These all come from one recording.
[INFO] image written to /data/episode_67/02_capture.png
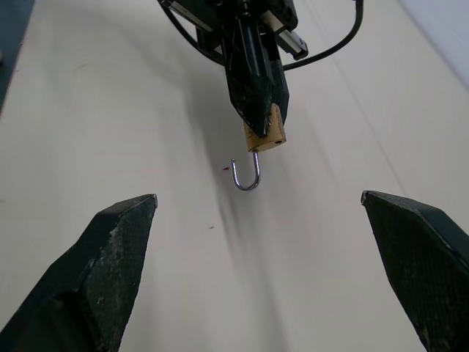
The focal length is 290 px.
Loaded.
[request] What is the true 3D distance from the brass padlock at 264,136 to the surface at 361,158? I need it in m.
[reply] 0.216
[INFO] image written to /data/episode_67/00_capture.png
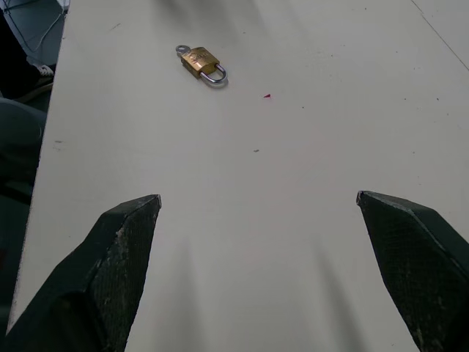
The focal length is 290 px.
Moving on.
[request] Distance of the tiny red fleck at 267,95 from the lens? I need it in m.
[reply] 0.228
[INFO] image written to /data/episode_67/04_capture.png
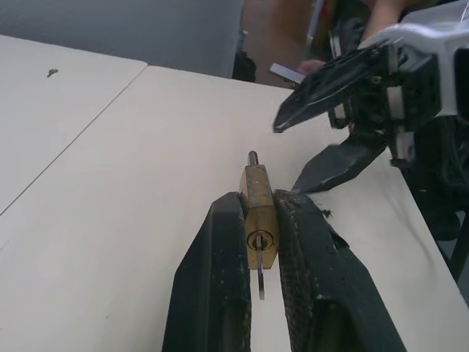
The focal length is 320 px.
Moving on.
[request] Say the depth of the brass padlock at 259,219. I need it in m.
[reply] 0.094
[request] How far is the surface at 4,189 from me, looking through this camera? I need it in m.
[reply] 0.281
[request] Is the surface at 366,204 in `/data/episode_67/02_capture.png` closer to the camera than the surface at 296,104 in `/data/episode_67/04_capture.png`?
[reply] yes
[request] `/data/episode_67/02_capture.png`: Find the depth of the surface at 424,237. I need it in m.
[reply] 0.069
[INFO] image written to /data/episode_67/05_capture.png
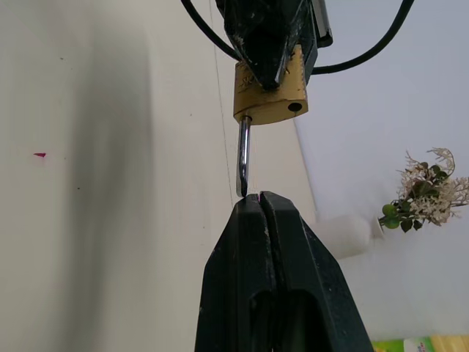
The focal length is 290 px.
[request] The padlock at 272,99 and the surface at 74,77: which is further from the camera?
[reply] surface at 74,77
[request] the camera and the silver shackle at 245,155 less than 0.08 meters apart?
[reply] no
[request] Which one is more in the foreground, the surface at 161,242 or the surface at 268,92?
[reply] surface at 268,92
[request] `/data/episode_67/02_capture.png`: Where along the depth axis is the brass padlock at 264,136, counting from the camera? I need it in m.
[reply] 0.168
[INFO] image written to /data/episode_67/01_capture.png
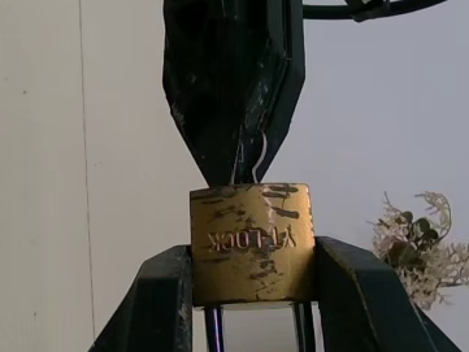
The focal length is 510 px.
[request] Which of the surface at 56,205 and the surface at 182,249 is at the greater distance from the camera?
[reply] surface at 56,205
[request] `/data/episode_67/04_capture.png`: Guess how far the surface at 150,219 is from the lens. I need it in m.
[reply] 0.275
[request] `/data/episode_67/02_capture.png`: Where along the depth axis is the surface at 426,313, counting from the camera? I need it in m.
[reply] 0.068
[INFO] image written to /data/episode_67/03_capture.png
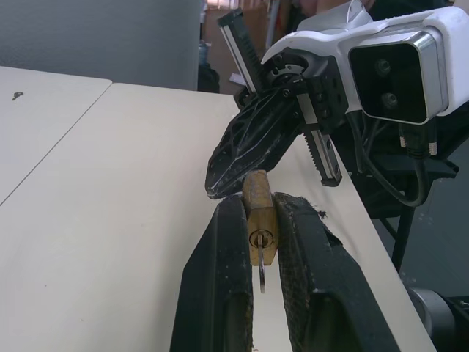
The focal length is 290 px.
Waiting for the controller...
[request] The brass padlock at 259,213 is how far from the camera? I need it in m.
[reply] 0.094
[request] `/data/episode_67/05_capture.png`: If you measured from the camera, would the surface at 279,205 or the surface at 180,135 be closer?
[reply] surface at 279,205
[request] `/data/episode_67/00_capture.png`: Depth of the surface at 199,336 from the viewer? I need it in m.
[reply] 0.142
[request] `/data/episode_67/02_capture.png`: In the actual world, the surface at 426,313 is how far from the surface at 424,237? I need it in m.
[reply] 0.018
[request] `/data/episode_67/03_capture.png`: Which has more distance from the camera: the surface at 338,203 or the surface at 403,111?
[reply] surface at 338,203
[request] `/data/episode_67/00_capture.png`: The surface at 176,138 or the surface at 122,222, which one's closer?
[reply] surface at 122,222
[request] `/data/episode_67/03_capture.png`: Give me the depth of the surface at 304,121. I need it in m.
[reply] 0.158
